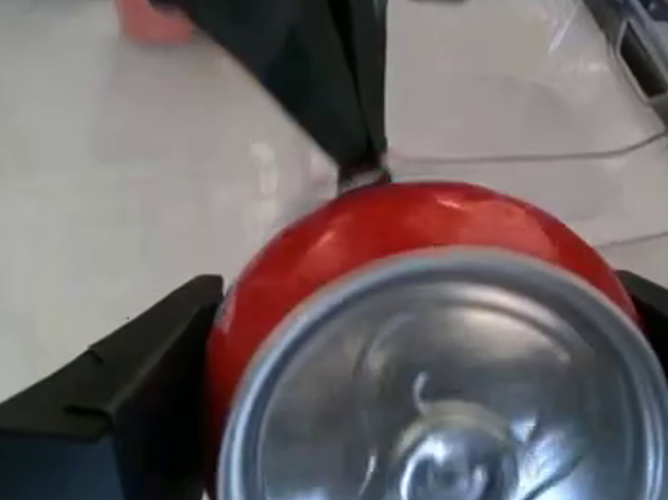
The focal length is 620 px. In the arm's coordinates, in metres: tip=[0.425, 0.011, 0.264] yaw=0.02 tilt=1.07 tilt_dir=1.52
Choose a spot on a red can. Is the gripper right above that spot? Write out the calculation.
Red can: at (434, 375)
Where the gripper would land: (432, 308)
Error right in the picture ≈ -0.006 m
Error up in the picture ≈ -0.025 m
Picture right, in the arm's axes = (cos(yaw), sin(yaw)) = (cos(0.02), sin(0.02)) = (1.000, 0.020)
Picture up, in the arm's axes = (-sin(yaw), cos(yaw)) = (-0.020, 1.000)
Move = error right × picture right + error up × picture up = -0.006 × (1.000, 0.020) + (-0.025) × (-0.020, 1.000) = (-0.005, -0.025) m
New position = tip + move = (0.425, 0.011) + (-0.005, -0.025) = (0.420, -0.014) m
Distance to move = √((-0.005)² + (-0.025)²) = 0.025 m
Lined up (within 0.02 m)? 0.025 ≥ 0.02, so no
